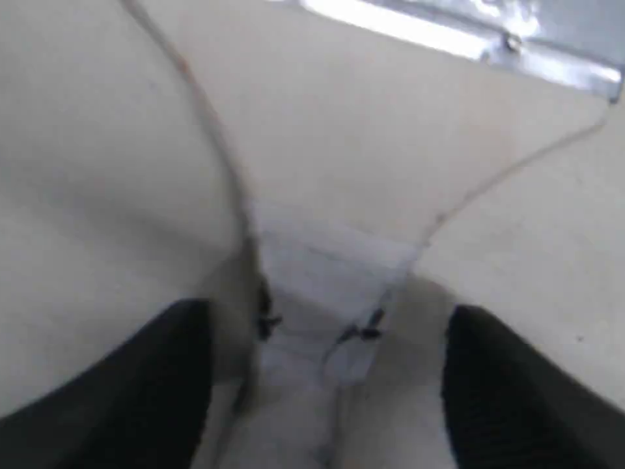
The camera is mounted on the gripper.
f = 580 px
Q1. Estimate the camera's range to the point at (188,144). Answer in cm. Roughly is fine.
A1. 11 cm

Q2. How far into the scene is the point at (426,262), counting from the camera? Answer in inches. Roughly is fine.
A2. 5 in

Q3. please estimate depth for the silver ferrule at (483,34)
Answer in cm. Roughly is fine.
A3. 12 cm

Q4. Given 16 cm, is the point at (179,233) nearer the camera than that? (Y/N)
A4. Y

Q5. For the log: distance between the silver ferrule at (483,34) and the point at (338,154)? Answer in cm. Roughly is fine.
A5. 4 cm

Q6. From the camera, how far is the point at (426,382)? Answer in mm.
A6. 126 mm

